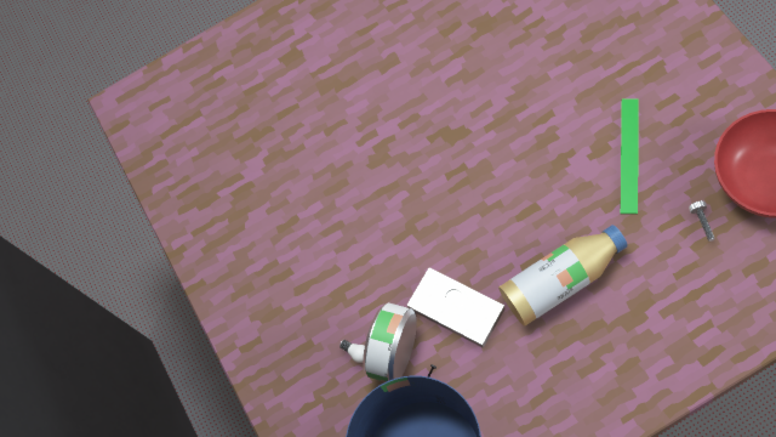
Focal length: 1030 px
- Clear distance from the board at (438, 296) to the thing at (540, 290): 0.5cm
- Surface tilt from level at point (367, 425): 85 deg
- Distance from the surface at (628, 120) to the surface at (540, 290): 25.4cm
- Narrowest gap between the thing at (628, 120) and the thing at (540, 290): 3.2cm
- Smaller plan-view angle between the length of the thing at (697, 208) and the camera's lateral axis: 75 deg
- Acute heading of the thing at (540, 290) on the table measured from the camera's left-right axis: 31 deg
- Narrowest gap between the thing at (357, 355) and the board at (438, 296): 6.6cm
